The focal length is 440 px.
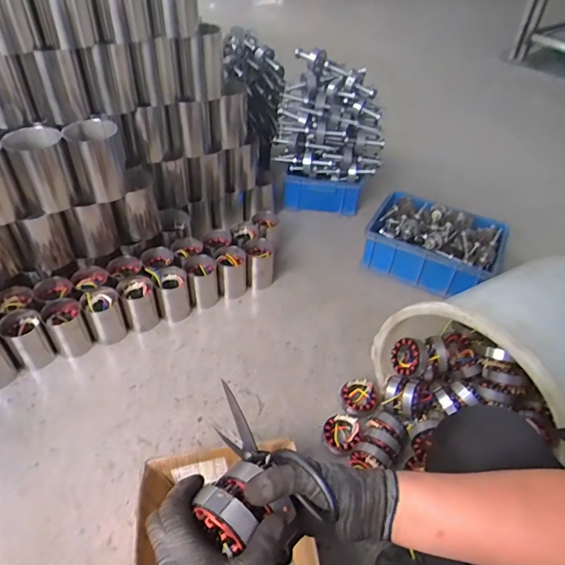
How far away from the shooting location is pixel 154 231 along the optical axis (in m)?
1.22

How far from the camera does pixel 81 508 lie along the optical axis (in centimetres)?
84.6

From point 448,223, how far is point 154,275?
840 mm

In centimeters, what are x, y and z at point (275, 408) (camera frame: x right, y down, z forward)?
(-1.7, 29.2, 100.8)

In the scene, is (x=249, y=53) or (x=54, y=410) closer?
(x=54, y=410)

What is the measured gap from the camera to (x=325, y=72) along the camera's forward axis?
52.93 inches

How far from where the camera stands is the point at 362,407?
984 mm

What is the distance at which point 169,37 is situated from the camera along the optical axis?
1038 mm

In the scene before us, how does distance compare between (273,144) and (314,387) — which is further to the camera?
(273,144)

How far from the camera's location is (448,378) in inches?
38.30

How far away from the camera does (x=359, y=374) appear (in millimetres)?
1071

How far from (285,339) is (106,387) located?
456mm

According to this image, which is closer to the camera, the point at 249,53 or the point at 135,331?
the point at 135,331

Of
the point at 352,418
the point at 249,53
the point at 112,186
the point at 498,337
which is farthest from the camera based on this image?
the point at 249,53

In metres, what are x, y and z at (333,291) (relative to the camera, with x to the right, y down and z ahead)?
(0.148, 0.025, 1.254)

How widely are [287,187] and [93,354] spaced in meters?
0.81

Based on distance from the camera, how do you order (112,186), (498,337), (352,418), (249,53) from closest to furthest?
(498,337) < (352,418) < (112,186) < (249,53)

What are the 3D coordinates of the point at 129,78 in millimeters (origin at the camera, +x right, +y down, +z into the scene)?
(-371, -496, 1059)

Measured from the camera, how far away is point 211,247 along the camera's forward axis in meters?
1.26

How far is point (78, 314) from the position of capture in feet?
3.46

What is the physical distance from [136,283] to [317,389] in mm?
536

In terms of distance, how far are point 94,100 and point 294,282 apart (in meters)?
0.70

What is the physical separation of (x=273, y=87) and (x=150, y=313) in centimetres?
87.6
